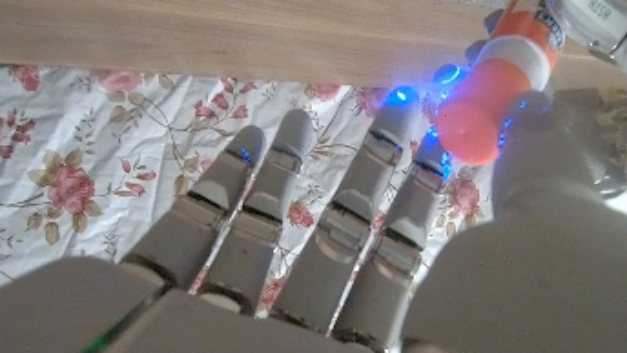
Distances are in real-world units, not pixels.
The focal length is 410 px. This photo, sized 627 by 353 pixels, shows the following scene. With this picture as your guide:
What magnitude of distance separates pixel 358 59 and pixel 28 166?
43.6cm

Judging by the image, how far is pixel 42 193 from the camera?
53.7 centimetres

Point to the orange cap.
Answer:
[491,99]

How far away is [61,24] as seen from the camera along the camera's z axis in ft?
1.455

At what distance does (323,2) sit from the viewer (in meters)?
0.413

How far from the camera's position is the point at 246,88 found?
2.006 ft

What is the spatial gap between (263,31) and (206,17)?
2.41 inches

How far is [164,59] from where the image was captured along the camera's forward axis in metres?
0.531

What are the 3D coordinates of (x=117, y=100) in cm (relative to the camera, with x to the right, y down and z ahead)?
(-25.8, -9.0, 56.9)

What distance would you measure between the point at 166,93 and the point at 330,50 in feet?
0.770

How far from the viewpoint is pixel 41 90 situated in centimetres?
54.9

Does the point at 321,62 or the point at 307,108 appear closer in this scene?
the point at 321,62

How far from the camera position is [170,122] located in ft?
1.912

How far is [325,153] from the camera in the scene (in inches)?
24.84

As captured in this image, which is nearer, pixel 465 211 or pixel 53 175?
pixel 53 175

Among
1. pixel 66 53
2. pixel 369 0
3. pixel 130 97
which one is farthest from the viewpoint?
pixel 130 97

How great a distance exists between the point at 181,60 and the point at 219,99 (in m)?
0.078

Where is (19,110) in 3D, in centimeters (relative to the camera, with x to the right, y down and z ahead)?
(-36.6, -7.3, 54.2)
